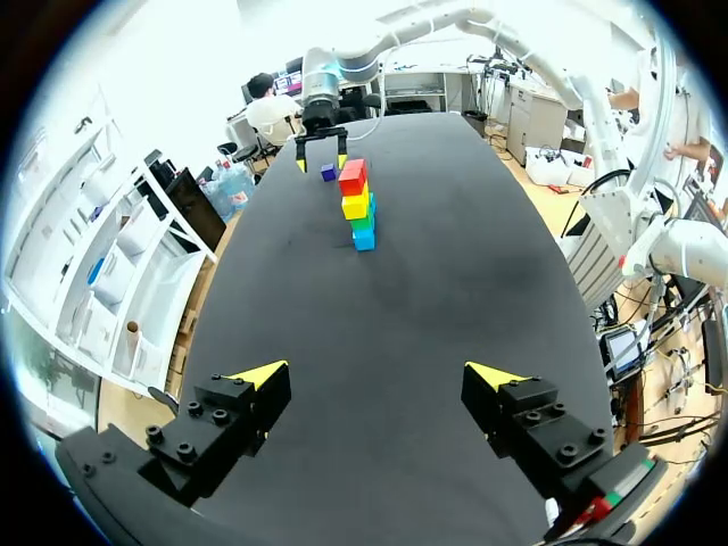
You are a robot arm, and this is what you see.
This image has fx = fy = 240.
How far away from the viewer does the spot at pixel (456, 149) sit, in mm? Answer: 557
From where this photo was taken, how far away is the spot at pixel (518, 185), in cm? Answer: 44.1
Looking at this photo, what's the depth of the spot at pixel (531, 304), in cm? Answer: 29.2
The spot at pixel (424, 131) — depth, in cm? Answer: 64.9
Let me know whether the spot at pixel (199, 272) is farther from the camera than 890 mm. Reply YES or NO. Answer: YES
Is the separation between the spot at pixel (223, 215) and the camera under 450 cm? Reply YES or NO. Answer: YES
